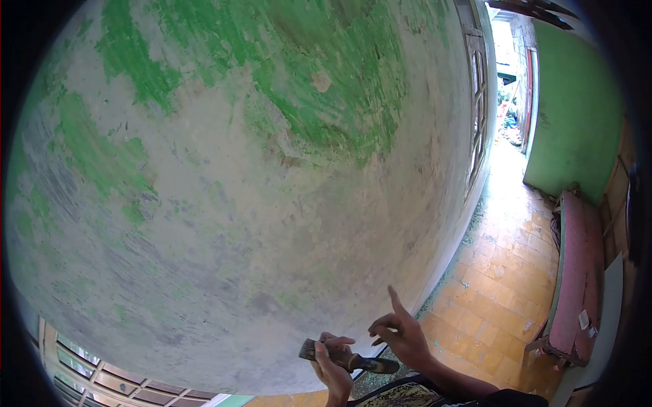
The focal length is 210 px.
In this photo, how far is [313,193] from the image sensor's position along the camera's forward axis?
0.845ft

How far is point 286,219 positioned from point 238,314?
149 millimetres

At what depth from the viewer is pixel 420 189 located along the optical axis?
492mm

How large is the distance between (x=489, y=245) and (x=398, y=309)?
207.4cm

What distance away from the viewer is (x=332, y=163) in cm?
26.0

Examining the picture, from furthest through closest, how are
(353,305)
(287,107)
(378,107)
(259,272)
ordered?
(353,305) → (378,107) → (259,272) → (287,107)

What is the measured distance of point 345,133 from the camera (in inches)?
10.06

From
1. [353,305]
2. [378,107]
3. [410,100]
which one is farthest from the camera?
[353,305]

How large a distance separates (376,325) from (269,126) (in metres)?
0.35

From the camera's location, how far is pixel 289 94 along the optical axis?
0.18 meters

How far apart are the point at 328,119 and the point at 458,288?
6.400ft

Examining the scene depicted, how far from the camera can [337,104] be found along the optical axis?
0.749ft

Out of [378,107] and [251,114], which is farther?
[378,107]

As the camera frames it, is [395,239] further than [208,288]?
Yes

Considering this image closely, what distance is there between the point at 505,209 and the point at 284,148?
264.8cm

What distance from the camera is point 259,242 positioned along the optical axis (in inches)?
9.00

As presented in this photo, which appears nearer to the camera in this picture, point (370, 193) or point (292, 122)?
point (292, 122)

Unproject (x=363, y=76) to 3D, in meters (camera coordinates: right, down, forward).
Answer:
(0.054, -0.186, 0.235)

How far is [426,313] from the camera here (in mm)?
1490

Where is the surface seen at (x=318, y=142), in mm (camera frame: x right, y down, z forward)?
(-6, -83, 234)

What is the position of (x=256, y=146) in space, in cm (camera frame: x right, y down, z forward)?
(-6.5, -6.4, 18.5)

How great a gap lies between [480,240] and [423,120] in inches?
79.12

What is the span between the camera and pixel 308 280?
1.042ft
